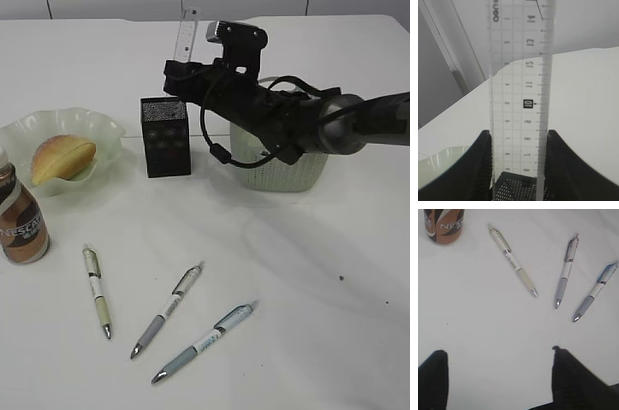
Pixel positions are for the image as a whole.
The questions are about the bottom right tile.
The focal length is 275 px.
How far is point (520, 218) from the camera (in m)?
0.491
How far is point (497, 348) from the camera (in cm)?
42.2
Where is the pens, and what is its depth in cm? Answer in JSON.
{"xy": [513, 261], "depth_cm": 45.6}
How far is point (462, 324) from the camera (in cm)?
42.1
